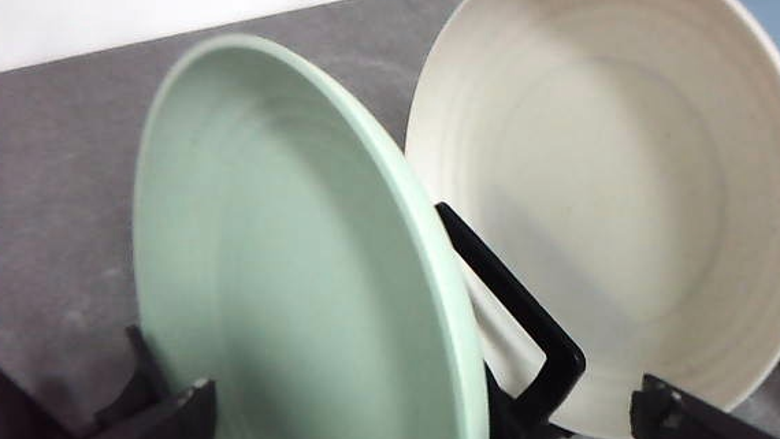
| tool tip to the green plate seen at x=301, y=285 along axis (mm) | 94 |
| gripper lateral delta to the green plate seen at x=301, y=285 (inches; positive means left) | 1.8 |
